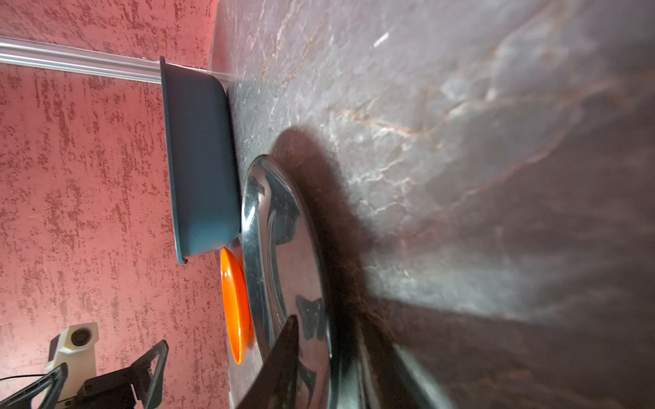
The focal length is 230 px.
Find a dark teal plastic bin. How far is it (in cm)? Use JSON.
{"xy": [205, 203], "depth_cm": 26.0}
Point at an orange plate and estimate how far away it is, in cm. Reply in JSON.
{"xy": [233, 280], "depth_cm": 29.2}
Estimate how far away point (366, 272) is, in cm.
9.2
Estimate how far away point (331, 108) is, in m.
0.10
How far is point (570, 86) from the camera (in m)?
0.04
